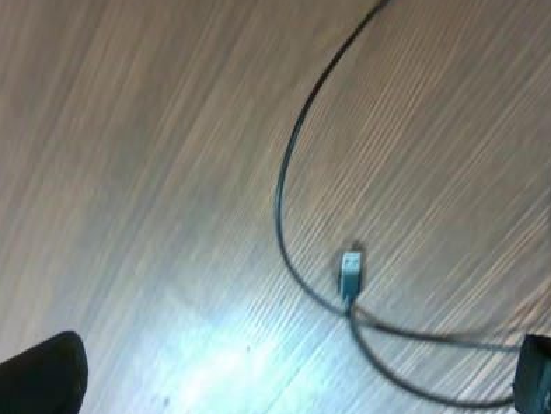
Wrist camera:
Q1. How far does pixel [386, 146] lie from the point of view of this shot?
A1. It's roughly 28.4 cm from the lens.

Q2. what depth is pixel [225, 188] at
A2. Around 34.3 cm.

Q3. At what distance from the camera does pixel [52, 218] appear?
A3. I'd estimate 43.2 cm.

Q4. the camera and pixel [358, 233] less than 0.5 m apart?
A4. Yes.

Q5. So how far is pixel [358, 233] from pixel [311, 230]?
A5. approx 3.3 cm

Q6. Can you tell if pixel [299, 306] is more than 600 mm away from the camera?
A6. No.

